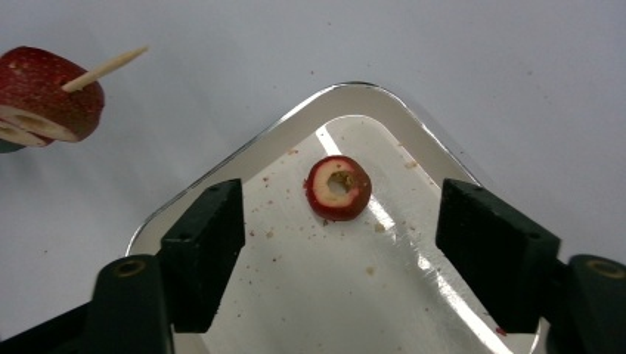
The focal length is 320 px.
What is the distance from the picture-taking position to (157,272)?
0.061 meters

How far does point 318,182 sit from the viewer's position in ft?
0.452

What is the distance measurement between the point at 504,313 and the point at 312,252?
0.290 ft

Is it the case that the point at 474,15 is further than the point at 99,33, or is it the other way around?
the point at 99,33

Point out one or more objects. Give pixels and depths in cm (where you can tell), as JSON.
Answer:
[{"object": "shiny metal tray", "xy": [244, 158], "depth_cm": 15.1}, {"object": "hollow red ring slice", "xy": [338, 188]}]

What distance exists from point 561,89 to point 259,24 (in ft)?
0.535

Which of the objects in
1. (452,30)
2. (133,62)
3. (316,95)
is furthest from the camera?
(133,62)

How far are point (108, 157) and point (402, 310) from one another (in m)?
0.173

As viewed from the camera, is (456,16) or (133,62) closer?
(456,16)

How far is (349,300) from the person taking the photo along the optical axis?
0.141 meters

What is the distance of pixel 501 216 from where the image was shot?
72mm

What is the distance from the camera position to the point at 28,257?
169 mm

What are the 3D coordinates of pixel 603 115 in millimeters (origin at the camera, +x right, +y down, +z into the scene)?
(136, -29, 149)

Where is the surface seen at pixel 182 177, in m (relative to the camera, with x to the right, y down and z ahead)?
(-0.069, 0.000, 0.170)

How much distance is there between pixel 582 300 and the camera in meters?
0.054

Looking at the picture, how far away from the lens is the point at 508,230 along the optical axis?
0.069 meters

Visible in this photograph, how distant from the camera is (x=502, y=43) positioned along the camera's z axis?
16.4 centimetres

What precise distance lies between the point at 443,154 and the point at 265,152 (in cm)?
8.1
